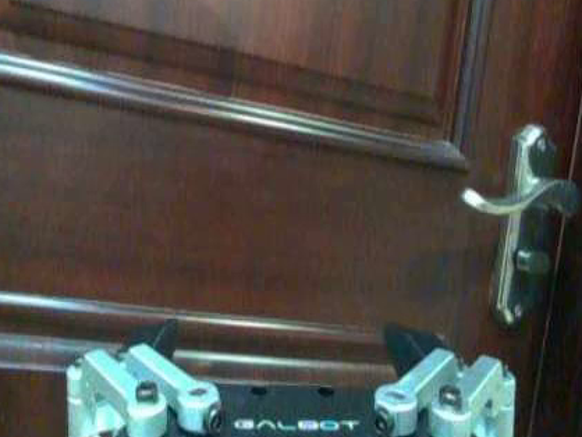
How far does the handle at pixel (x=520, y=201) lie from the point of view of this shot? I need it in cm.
~41.3cm
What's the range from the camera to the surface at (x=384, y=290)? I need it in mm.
~447mm
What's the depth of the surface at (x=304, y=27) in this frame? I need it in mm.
~382mm
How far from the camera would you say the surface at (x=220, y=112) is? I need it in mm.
~372mm
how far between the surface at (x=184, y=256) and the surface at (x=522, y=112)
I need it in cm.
~34.3cm
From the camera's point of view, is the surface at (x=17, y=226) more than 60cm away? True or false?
False
